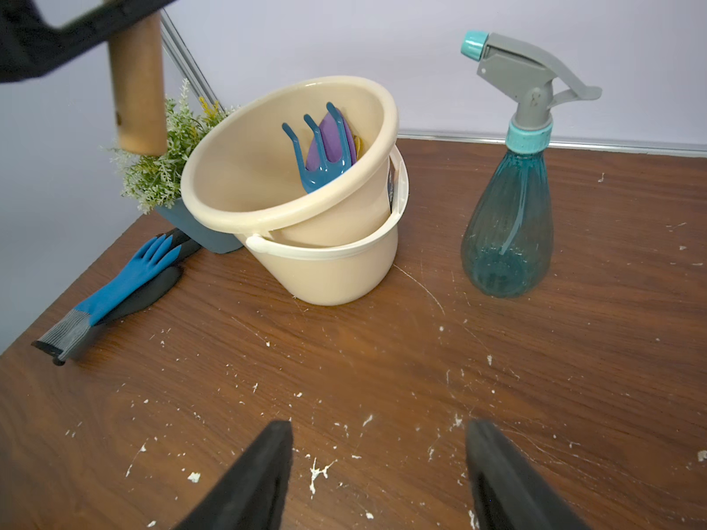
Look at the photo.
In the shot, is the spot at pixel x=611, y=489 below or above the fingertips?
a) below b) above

a

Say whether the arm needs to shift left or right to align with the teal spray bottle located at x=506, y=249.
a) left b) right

b

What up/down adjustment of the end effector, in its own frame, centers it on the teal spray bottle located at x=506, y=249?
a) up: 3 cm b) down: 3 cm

b

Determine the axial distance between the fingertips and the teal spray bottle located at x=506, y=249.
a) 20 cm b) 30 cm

a

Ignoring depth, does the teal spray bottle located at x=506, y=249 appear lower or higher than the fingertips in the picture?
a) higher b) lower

a

